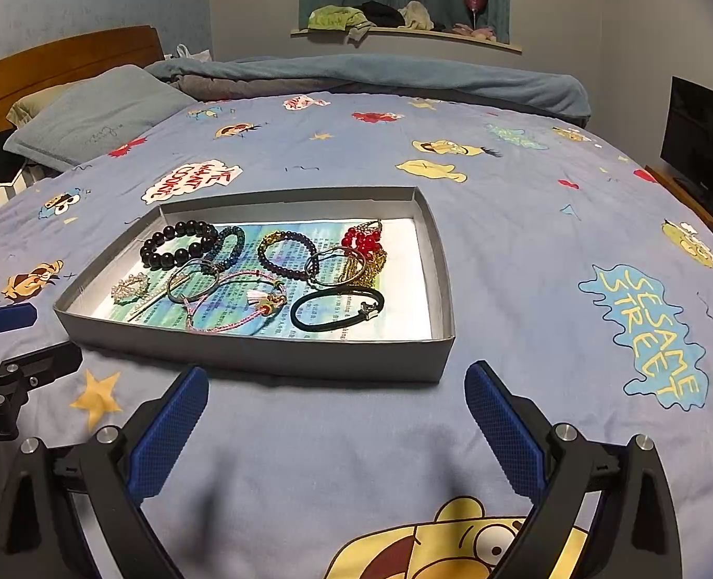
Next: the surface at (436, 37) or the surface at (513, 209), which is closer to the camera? the surface at (513, 209)
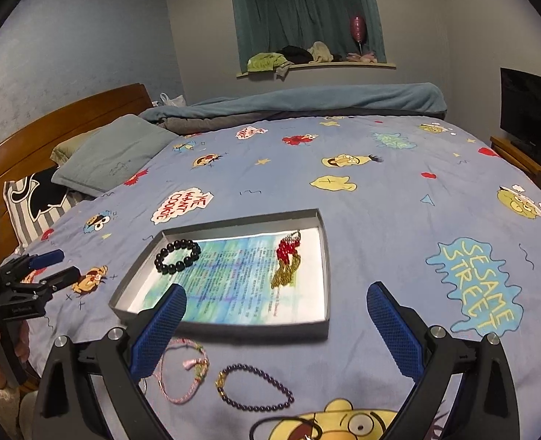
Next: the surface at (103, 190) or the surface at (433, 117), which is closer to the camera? the surface at (103, 190)
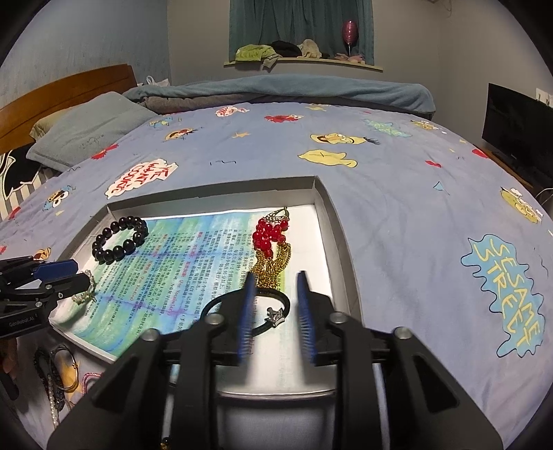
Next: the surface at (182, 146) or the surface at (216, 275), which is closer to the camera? the surface at (216, 275)
